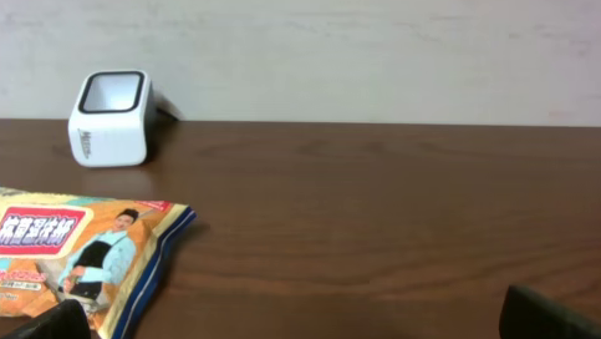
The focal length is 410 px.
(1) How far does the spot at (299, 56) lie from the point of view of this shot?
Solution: 56.7 cm.
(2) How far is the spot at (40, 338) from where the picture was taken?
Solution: 7.1 cm.
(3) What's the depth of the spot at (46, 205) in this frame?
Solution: 32.8 cm.
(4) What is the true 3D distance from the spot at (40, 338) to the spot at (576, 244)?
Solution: 43.7 cm.
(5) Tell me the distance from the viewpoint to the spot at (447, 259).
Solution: 35.9 cm.
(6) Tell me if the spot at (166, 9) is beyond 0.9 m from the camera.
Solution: No.
